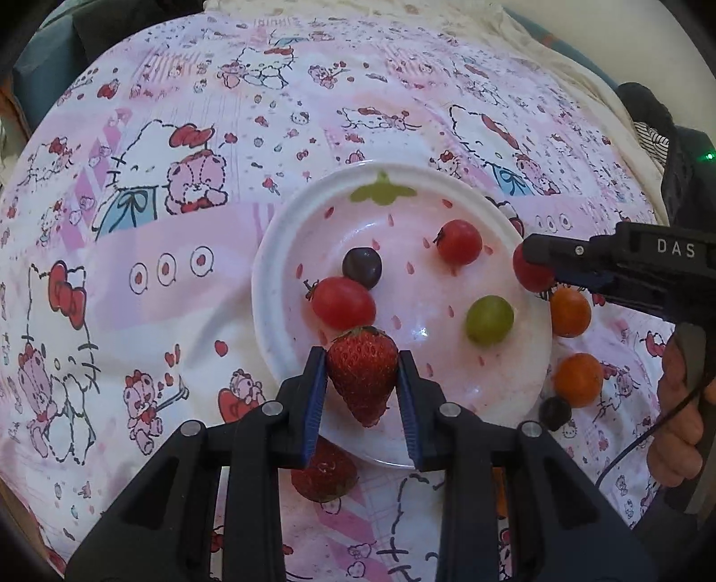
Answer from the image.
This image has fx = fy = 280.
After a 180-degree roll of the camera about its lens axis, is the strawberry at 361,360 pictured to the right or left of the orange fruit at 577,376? right
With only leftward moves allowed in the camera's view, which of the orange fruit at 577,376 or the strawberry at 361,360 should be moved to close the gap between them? the orange fruit
